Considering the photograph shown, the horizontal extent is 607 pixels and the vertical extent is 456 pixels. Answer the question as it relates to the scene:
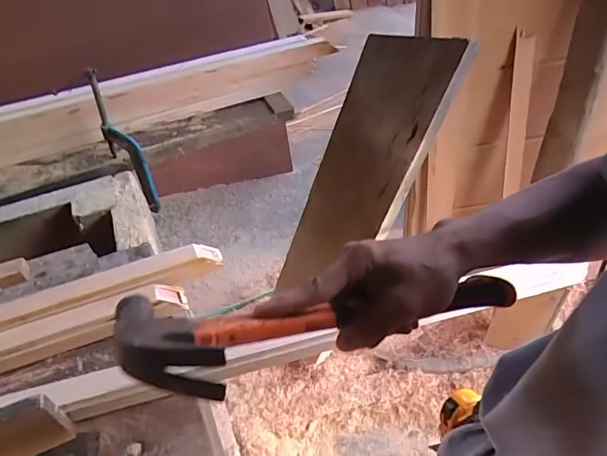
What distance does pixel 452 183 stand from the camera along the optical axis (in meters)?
1.287

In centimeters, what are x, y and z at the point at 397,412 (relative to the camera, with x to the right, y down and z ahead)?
(27.1, 52.8, 131.5)

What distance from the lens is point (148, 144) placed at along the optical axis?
110.1cm

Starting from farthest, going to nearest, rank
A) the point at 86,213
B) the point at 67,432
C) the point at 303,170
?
the point at 303,170 → the point at 86,213 → the point at 67,432

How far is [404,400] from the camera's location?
51.93 inches

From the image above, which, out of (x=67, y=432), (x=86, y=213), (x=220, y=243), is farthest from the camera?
(x=220, y=243)

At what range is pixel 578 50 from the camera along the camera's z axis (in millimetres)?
1015

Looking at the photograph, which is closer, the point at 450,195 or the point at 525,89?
the point at 525,89

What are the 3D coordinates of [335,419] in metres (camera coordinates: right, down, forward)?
(0.090, 0.545, 1.305)

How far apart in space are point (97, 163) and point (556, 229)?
1008mm

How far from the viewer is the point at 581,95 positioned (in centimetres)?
107.5

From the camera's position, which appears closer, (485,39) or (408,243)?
(408,243)

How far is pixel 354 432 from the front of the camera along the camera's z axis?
1.302 m

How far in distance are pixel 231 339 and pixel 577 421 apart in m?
0.247

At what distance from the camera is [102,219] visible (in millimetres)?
920

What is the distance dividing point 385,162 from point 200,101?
490mm

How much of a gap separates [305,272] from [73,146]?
2.269 feet

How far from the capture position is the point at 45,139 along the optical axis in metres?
1.096

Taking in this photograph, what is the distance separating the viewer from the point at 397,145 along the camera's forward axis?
1096 millimetres

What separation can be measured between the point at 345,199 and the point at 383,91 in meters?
0.289

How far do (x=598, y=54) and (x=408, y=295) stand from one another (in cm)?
99.5

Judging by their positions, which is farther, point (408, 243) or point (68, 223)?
point (68, 223)

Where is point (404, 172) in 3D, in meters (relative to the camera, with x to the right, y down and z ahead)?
(0.239, -0.133, 1.087)
